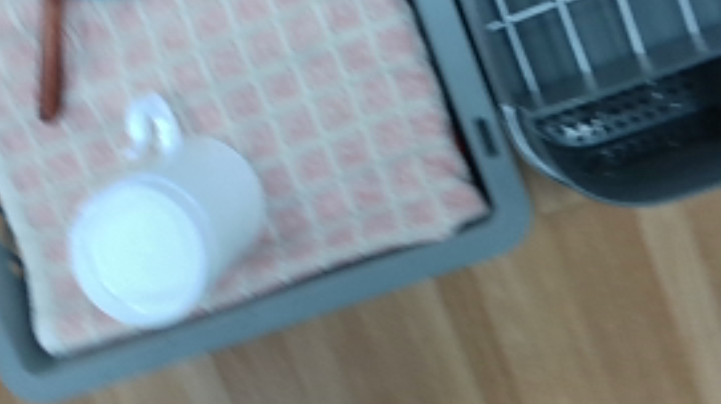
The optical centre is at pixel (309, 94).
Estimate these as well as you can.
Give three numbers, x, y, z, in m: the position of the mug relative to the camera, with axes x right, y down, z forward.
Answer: (-0.068, 0.065, 0.361)
